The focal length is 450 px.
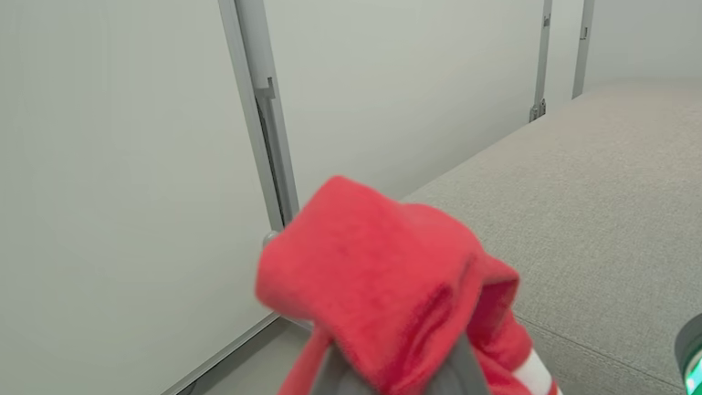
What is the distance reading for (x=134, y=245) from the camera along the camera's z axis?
0.661 meters

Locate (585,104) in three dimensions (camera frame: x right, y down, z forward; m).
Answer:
(0.543, -0.218, 0.984)

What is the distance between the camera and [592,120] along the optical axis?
0.808 m

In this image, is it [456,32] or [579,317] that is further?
[456,32]

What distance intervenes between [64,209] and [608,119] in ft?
2.892

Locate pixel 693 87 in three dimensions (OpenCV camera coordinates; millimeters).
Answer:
(859, -284, 1026)

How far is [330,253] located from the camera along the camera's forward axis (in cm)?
8.0

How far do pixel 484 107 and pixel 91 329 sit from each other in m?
1.092

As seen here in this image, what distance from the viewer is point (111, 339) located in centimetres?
66.2

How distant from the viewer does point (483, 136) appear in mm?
1344

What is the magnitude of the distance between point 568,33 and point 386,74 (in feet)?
2.730

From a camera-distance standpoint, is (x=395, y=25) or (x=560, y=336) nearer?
(x=560, y=336)

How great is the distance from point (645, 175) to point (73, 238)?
2.496 ft

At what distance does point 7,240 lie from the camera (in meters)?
0.550

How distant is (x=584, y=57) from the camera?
1.412 metres

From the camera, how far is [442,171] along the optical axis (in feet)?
4.011

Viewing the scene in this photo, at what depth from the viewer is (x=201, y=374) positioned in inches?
31.07

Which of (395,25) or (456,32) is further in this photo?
(456,32)

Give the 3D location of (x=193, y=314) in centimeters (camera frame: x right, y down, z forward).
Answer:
(-25.5, 19.3, 75.4)

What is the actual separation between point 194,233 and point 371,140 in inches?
16.74

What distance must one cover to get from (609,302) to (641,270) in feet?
0.187

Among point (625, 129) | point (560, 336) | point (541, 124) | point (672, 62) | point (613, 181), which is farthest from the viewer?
point (672, 62)

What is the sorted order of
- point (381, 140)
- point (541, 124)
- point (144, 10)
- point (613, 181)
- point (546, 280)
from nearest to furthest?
point (546, 280), point (613, 181), point (144, 10), point (541, 124), point (381, 140)
